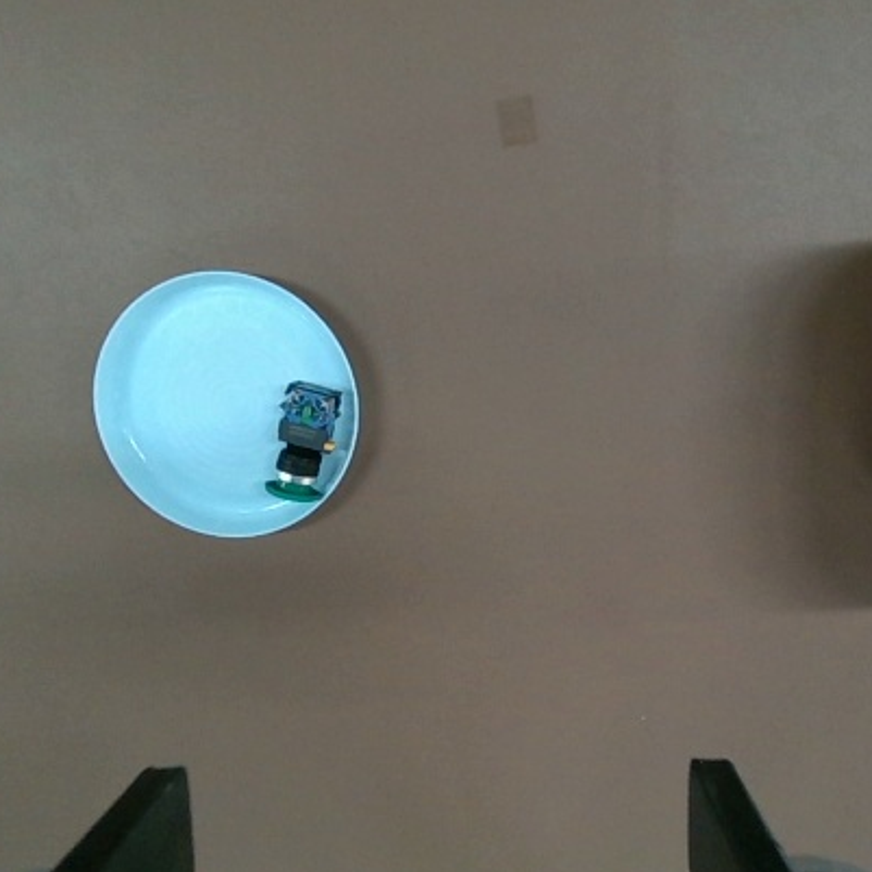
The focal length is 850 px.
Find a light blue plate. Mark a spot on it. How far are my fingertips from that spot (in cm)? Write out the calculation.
Where the fingertips would meet: at (445, 777), depth ≈ 16.4 cm
Light blue plate: at (203, 353), depth ≈ 58.5 cm
Forward = object depth - fingertip depth = 58.5 - 16.4 = 42.1 cm
Right of the fingertips ≈ -19.5 cm
Down from the fingertips ≈ -13.6 cm
Straight-line distance = √(forward² + right² + down²) = √(42.1² + (-19.5)² + (-13.6)²) = 48.3 cm
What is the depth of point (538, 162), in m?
0.55
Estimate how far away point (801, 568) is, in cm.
59.7
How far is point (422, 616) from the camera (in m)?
0.62
